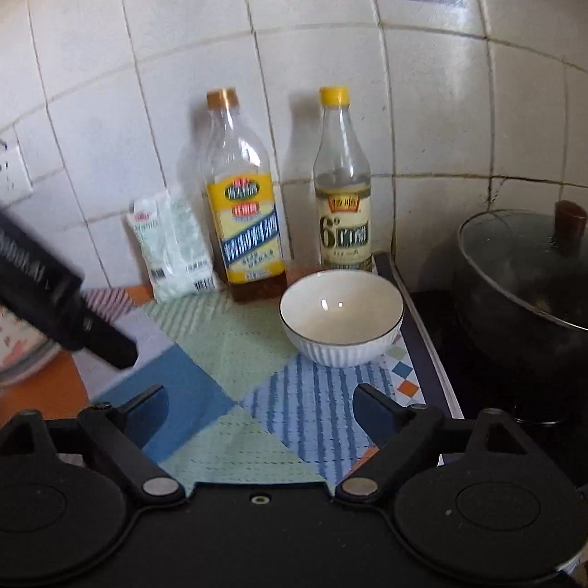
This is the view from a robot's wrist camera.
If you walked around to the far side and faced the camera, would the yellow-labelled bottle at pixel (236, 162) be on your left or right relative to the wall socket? left
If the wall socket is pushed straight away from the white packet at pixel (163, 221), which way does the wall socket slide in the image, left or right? left
